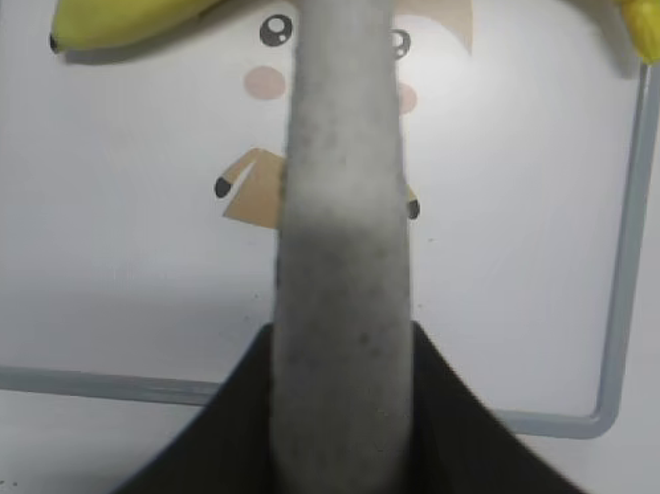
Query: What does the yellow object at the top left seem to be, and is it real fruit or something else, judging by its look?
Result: A banana, real or plastic
Query: What's the distance from my viewpoint to the point at [7, 309] in metres?
Result: roughly 0.222 metres
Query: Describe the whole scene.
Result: A white board with a grey border and a cartoon animal printed on it lies on a pale surface. Yellow objects that look like bananas sit near the top left and top right. A blurry grey gripper part with dark pieces on both sides reaches up from the bottom and covers the middle of the picture.
Query: The spot at pixel [343, 150] — depth in metres?
Result: roughly 0.078 metres
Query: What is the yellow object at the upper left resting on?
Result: The yellow object is on the white board with the cartoon animal picture.
